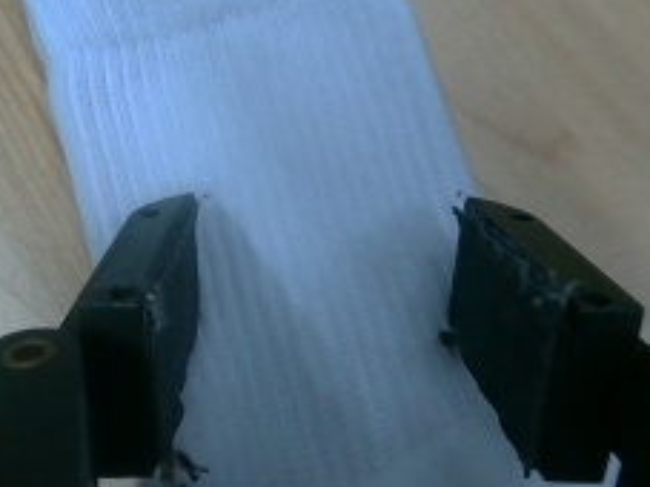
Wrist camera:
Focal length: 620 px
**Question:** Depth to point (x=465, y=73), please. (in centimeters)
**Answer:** Approximately 12 centimeters.

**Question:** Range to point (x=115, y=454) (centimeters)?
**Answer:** 7 centimeters or so.

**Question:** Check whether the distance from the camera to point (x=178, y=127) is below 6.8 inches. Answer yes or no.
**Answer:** Yes.

